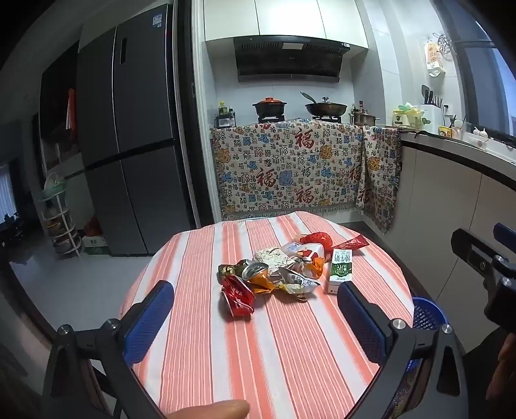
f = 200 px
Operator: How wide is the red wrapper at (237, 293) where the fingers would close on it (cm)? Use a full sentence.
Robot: Side to side, the width of the red wrapper at (237, 293) is about 4.9 cm.
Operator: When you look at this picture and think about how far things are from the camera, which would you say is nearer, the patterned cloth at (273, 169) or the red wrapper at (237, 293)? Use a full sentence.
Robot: Of the red wrapper at (237, 293) and the patterned cloth at (273, 169), the one nearer the lens is the red wrapper.
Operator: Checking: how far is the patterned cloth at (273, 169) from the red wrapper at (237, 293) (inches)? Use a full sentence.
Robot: Going straight from the patterned cloth at (273, 169) to the red wrapper at (237, 293) covers 37.8 in.
